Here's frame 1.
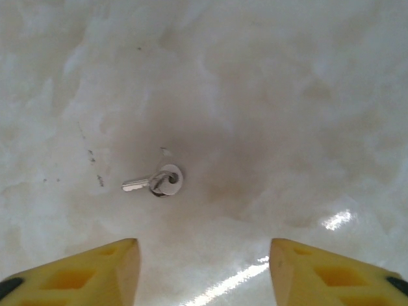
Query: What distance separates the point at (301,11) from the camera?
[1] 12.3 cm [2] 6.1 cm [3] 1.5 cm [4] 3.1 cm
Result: 1
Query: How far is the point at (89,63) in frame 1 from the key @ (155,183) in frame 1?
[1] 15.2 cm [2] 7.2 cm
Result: 2
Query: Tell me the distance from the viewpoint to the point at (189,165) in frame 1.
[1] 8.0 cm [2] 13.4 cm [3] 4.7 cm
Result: 2
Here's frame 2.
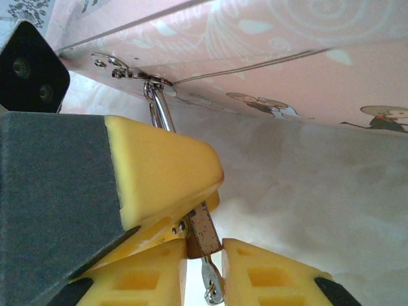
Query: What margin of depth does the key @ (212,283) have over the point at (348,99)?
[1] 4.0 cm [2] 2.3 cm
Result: 2
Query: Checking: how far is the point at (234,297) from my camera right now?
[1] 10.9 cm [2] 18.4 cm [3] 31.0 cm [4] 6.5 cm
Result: 4
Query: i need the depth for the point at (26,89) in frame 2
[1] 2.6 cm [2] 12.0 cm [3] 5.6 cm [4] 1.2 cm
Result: 2
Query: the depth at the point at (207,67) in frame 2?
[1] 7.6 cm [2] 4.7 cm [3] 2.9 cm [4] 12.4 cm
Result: 1
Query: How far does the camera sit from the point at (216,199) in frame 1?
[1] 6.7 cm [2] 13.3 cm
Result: 2
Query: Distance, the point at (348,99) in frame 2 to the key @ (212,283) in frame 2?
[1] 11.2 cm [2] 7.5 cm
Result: 2
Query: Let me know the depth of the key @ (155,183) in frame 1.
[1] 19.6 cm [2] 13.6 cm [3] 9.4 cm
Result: 2
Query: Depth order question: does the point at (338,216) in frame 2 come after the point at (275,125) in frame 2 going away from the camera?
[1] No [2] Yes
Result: 1
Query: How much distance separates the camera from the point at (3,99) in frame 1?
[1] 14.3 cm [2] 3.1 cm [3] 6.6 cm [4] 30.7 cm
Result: 1
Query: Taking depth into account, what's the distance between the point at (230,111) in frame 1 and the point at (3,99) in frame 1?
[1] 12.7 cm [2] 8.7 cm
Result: 1
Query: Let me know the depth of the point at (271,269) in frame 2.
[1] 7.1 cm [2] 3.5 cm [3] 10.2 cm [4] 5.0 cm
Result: 1
